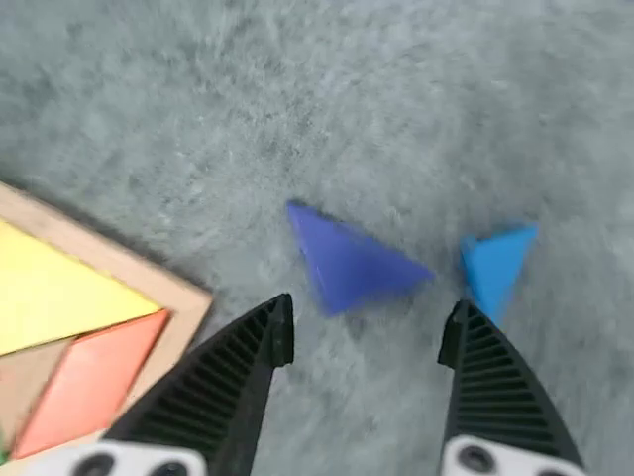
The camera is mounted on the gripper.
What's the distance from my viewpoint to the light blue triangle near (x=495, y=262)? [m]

0.186 meters.

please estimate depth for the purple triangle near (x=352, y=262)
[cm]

17.8 centimeters.

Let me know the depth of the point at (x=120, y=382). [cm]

16.5 centimeters.

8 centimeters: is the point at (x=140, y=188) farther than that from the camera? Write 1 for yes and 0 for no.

1

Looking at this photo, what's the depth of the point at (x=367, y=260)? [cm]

17.9 centimeters.

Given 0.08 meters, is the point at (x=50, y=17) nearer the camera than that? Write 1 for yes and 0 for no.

0

